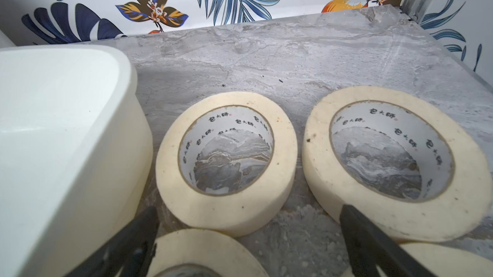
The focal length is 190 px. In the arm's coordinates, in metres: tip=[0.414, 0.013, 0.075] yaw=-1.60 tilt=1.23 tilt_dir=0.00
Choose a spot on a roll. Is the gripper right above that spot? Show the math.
Roll: pixel (233, 213)
Where the gripper would land: (260, 244)
Error right in the image ~ -0.015 m
Error up in the image ~ 0.010 m
Image right, in the arm's axes = (cos(yaw), sin(yaw)) = (cos(-1.60), sin(-1.60)) = (-0.029, -1.000)
Image up, in the arm's axes = (-sin(yaw), cos(yaw)) = (1.000, -0.029)
Move = error right * image right + error up * image up = -0.015 * (-0.029, -1.000) + 0.010 * (1.000, -0.029) = (0.010, 0.015) m
Target = tip + move = (0.414, 0.013) + (0.010, 0.015) = (0.424, 0.028) m
Length of the move = sqrt(0.010**2 + 0.015**2) = 0.018 m
Lined up (within 0.02 m)? 0.018 < 0.02, so yes
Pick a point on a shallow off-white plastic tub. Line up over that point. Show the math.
Shallow off-white plastic tub: pixel (57, 132)
Where the gripper would land: (260, 244)
Error right in the image ~ -0.249 m
Error up in the image ~ 0.112 m
Image right, in the arm's axes = (cos(yaw), sin(yaw)) = (cos(-1.60), sin(-1.60)) = (-0.029, -1.000)
Image up, in the arm's axes = (-sin(yaw), cos(yaw)) = (1.000, -0.029)
Move = error right * image right + error up * image up = -0.249 * (-0.029, -1.000) + 0.112 * (1.000, -0.029) = (0.119, 0.246) m
Target = tip + move = (0.414, 0.013) + (0.119, 0.246) = (0.533, 0.259) m
Length of the move = sqrt(0.119**2 + 0.246**2) = 0.273 m
Lined up before moving (within 0.02 m)? 0.273 >= 0.02, so no
